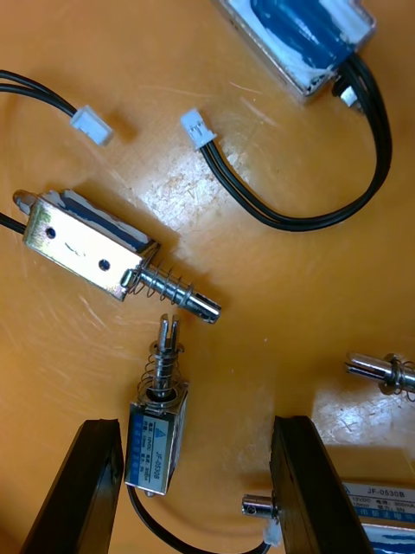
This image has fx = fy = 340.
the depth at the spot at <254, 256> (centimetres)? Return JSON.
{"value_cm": 9}

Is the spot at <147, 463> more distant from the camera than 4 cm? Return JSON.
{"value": true}

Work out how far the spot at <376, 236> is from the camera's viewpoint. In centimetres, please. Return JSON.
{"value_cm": 8}

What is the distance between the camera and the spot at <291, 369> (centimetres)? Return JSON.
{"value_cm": 9}

